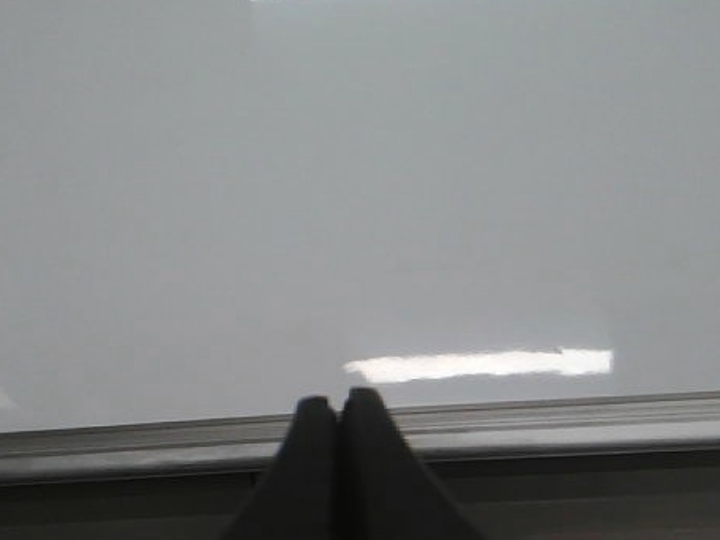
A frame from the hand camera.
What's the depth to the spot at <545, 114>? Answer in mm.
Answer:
Looks like 319 millimeters.
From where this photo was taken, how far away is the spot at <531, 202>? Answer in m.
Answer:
Estimated at 0.318 meters.
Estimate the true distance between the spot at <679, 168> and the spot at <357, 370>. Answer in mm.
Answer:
Roughly 153 millimeters.
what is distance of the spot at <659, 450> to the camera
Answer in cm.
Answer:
The camera is 30.7 centimeters from the spot at <659, 450>.
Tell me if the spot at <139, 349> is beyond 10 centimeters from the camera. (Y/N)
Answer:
Y
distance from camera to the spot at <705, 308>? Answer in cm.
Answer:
Estimated at 30.9 centimeters.
